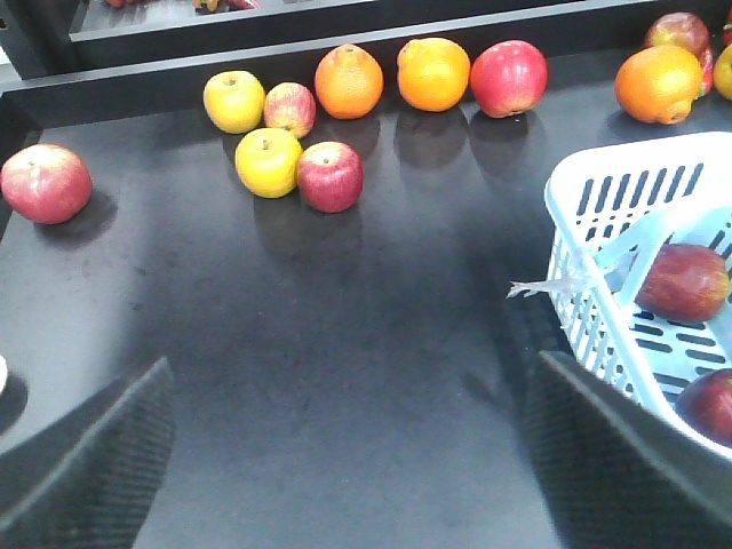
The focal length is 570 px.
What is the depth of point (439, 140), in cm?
72.0
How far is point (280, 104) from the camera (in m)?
0.701
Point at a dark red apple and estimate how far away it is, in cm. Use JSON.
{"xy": [509, 74], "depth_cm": 67.1}
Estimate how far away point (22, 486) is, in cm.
7.2
